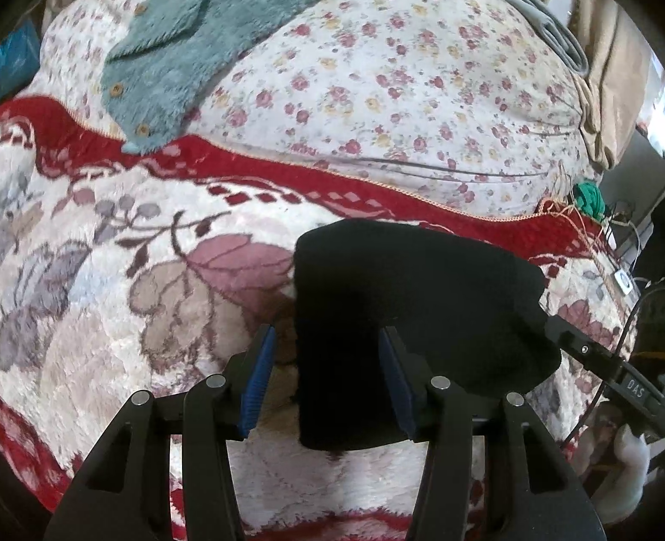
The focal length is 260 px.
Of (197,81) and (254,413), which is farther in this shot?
(197,81)

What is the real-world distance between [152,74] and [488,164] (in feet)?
2.02

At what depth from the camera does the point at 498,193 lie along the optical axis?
0.44 m

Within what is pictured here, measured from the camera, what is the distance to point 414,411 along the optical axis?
0.07 meters

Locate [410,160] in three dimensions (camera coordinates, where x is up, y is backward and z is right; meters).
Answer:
(0.179, -0.390, 0.129)

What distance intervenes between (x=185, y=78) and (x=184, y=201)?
8.74 inches

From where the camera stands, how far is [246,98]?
321mm

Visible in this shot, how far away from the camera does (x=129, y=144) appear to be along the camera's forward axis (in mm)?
295

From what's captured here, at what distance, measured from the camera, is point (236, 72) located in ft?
0.99

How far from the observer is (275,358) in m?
0.17

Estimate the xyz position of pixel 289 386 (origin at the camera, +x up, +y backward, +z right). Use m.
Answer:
(-0.076, -0.158, -0.027)

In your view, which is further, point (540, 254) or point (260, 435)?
point (540, 254)

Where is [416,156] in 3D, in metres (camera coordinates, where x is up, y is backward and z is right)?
(0.188, -0.391, 0.140)

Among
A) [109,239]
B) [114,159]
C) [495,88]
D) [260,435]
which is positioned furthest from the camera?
[495,88]

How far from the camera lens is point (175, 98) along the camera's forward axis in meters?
0.28

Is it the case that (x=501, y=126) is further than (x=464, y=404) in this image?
Yes

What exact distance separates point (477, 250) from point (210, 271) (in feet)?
0.68

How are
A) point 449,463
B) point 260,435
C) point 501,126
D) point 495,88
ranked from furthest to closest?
point 501,126 > point 495,88 > point 260,435 > point 449,463

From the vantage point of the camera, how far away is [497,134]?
409 millimetres

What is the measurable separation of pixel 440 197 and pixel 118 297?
19.14 inches

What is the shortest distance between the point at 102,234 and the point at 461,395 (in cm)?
27.8

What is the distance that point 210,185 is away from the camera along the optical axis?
27.2 centimetres

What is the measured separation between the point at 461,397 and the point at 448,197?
0.45 metres
